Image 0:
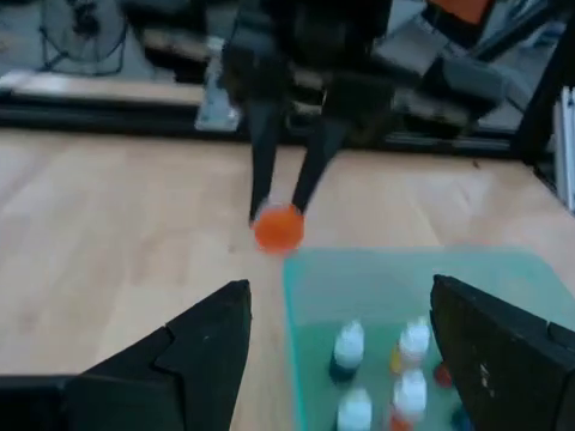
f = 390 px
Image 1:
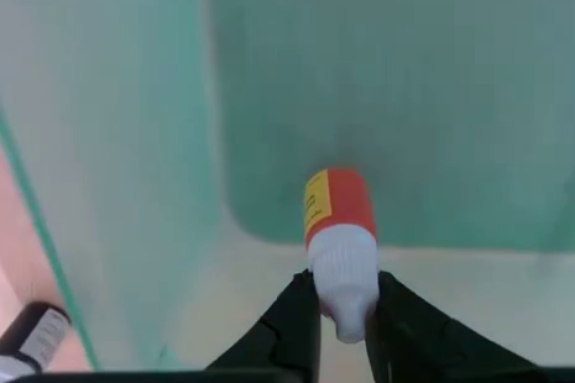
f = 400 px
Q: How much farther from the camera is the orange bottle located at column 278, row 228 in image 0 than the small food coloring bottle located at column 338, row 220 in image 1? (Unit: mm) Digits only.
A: 61
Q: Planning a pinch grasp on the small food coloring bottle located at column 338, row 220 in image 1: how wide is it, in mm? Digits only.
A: 16
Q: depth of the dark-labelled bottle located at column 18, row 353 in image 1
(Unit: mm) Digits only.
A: 140
